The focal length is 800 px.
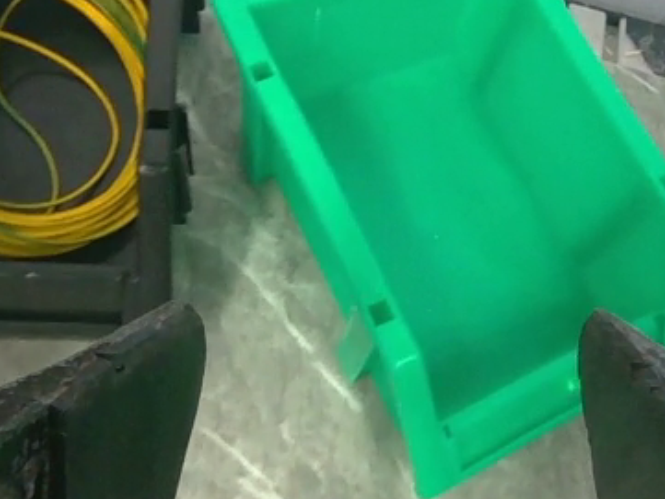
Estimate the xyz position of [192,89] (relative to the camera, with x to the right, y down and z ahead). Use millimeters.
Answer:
(-58, -68, 345)

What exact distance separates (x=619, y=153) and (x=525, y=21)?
6.4 cm

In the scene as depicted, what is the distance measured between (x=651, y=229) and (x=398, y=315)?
0.103 m

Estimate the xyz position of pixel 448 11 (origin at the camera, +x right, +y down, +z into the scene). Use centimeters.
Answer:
(4.8, -9.7, 31.9)

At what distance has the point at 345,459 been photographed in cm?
29.8

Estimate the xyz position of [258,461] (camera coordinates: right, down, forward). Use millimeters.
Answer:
(-26, 77, 295)

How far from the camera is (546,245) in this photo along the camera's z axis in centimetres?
33.3

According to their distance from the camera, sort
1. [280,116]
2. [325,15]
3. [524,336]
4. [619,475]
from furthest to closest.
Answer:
1. [524,336]
2. [325,15]
3. [280,116]
4. [619,475]

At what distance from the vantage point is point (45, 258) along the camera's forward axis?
0.309 meters

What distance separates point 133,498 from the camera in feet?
0.388

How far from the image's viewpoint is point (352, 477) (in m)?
0.296

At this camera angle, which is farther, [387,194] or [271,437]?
[387,194]

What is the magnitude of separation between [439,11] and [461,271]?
106 millimetres

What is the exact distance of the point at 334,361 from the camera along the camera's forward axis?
311 millimetres

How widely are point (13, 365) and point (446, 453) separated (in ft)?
0.516

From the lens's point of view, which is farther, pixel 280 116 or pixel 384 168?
pixel 384 168

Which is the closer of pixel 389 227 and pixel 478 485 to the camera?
pixel 478 485

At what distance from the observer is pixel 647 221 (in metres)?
0.274

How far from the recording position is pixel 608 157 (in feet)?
0.914

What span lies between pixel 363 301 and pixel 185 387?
10.2 cm

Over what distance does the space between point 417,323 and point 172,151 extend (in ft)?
0.400

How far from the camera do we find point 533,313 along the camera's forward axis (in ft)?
1.064

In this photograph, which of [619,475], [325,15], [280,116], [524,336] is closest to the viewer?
[619,475]
